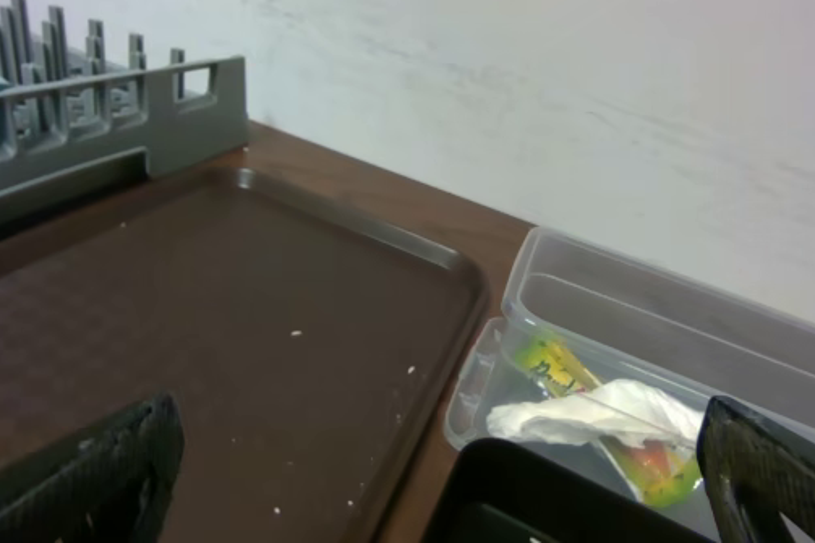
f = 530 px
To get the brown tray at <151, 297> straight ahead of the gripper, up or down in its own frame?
down

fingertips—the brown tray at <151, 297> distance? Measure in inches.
12.5in

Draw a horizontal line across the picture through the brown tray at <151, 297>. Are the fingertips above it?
no

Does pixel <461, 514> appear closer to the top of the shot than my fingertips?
no

